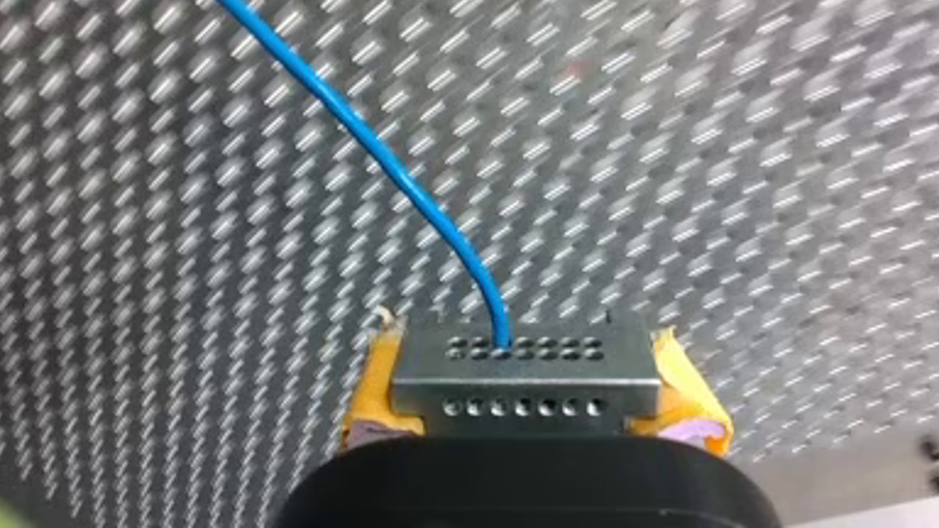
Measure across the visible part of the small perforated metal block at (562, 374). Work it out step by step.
Physical size ~ 3.9 cm
Edges: (394, 374), (656, 374)
Apparent size = 656 - 394 = 262 px
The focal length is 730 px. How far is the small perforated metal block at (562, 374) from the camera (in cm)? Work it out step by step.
Distance from the camera = focal length * physical size / apparent size = 730 * 3.9 / 262 = 10.9 cm
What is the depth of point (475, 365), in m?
0.111
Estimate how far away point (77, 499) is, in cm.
46.1
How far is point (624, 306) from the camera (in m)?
0.329
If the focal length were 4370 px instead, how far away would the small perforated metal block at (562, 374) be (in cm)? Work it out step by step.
Distance from the camera = focal length * physical size / apparent size = 4370 * 3.9 / 262 = 65.0 cm
